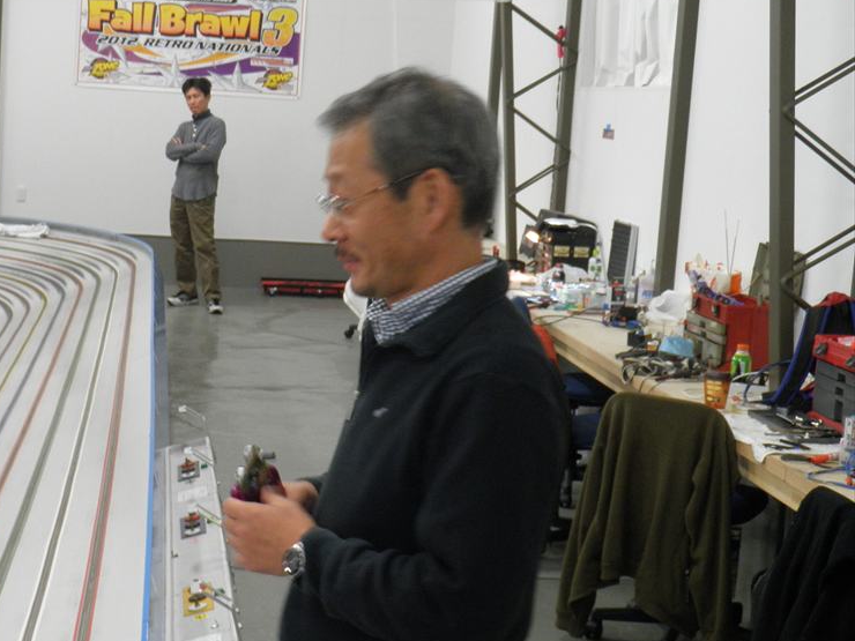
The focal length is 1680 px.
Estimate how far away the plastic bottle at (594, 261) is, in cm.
882.5
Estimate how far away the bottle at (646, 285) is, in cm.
814.0
